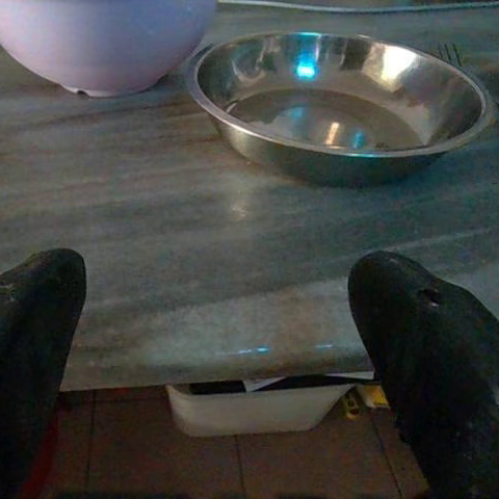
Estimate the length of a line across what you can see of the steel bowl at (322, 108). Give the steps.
Physical size ≈ 12.5 cm
Edges: (196, 101), (492, 119)
Size in the image = √((492 − 196)² + (119 − 101)²) = 297 px
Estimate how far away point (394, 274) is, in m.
0.083
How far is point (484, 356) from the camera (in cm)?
6.1
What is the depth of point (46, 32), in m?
0.200
